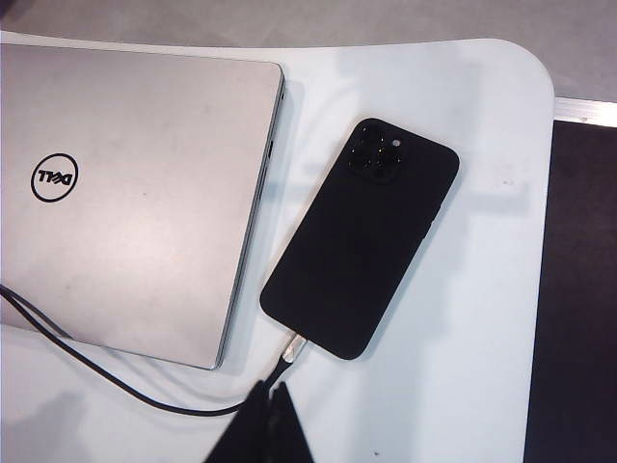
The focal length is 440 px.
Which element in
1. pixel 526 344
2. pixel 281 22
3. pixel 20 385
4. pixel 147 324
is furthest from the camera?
pixel 281 22

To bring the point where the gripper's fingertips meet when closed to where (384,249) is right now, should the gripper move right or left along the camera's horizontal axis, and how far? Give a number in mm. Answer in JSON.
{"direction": "right", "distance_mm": 56}

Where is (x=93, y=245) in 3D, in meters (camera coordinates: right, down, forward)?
(-0.162, 0.011, 0.322)

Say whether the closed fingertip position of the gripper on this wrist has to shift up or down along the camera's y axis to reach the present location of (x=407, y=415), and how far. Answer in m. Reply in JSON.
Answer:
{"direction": "down", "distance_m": 0.079}

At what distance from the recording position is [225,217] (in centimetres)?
31.0

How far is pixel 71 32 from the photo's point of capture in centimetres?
130.7

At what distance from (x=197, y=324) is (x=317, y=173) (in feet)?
0.452

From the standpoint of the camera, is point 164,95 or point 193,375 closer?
point 193,375

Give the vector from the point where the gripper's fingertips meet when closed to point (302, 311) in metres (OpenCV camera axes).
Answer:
(0.001, 0.017, 0.195)

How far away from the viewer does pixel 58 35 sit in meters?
1.314

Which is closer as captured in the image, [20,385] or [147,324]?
[147,324]

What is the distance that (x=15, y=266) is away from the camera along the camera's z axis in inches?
12.94

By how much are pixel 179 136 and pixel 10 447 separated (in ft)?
0.843

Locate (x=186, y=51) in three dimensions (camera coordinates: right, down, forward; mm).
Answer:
(-104, -145, 359)

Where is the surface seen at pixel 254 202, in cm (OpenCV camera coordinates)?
(-4.2, -2.0, 31.2)

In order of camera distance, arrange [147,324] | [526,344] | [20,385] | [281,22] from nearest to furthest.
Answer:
1. [526,344]
2. [147,324]
3. [20,385]
4. [281,22]

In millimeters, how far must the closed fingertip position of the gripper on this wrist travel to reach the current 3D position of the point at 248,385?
216

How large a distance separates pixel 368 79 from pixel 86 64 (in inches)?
9.15

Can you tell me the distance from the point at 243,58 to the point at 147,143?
4.01 inches

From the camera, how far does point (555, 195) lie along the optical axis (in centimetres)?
33.1

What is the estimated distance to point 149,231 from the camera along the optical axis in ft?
1.041

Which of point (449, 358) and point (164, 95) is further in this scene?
point (164, 95)

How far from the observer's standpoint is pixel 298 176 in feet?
1.083

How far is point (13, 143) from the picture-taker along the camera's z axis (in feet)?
1.170

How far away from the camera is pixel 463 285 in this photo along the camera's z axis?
0.955ft

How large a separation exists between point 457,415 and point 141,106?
316 millimetres

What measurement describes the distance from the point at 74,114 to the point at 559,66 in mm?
1061
